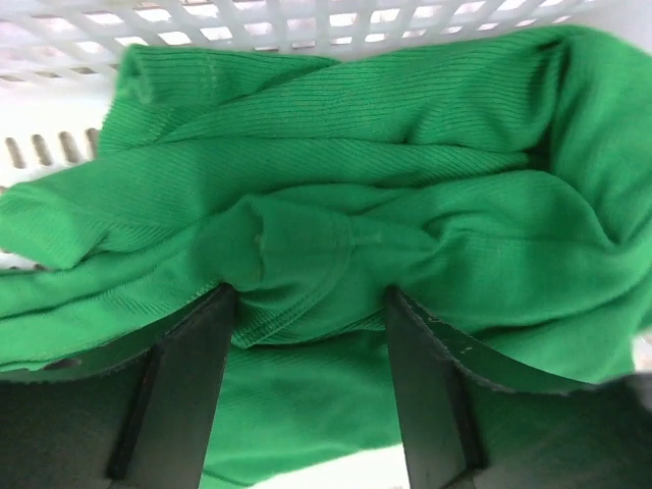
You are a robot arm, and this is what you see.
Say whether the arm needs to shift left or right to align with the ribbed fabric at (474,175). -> right
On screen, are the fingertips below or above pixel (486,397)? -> above
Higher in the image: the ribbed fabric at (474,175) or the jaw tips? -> the ribbed fabric at (474,175)
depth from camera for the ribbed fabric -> approximately 0.136 meters
